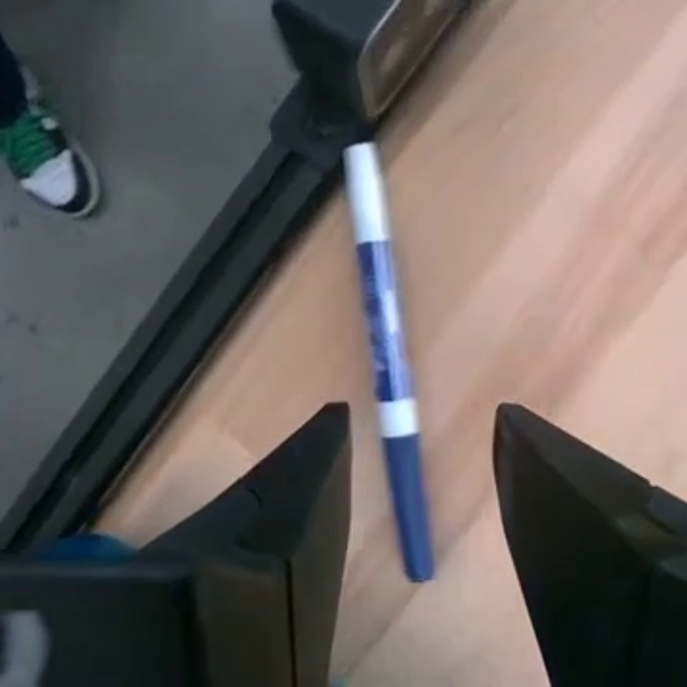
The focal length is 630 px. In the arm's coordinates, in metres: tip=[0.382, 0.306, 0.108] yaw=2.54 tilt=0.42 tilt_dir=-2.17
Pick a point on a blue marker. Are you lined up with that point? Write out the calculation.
Blue marker: pixel (386, 357)
Spot straight below the gripper: (400, 423)
Offset right in the image: about -0.004 m
Offset up in the image: about 0.020 m
Image right, in the arm's axes = (cos(yaw), sin(yaw)) = (cos(2.54), sin(2.54)) = (-0.824, 0.566)
Image up, in the arm's axes = (-sin(yaw), cos(yaw)) = (-0.566, -0.824)
Move = offset right * image right + offset up * image up = -0.004 * (-0.824, 0.566) + 0.020 * (-0.566, -0.824) = (-0.008, -0.019) m
Goal = tip + move = (0.382, 0.306) + (-0.008, -0.019) = (0.374, 0.287) m
Length of the move = sqrt((-0.008)^2 + (-0.019)^2) = 0.021 m
Lined up (within 0.02 m)? 0.021 >= 0.02, so no
